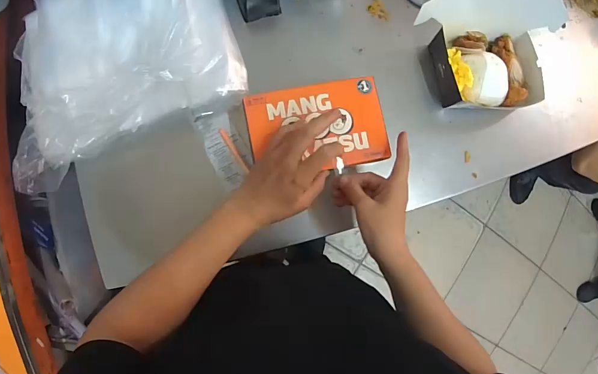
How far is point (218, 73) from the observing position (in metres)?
0.462

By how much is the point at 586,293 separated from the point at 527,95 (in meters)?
1.701

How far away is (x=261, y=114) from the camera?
459 mm

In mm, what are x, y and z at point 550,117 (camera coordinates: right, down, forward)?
(462, -122, 551)

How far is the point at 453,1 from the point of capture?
43.4cm

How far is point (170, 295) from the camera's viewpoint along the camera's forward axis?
0.349 metres

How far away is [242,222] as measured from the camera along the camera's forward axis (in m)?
0.412

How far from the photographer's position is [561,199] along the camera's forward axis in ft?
4.755

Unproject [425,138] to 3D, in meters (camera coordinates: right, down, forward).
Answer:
(0.204, -0.078, 0.567)

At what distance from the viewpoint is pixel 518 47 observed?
0.535m

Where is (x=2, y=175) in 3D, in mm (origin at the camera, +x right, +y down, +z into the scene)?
(-551, -20, 526)

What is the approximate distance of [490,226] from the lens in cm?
142.3

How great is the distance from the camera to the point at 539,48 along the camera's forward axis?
1.855ft

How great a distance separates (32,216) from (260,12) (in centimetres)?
93.8

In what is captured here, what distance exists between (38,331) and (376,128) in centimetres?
71.2

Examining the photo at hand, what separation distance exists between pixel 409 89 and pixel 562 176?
92.7 cm
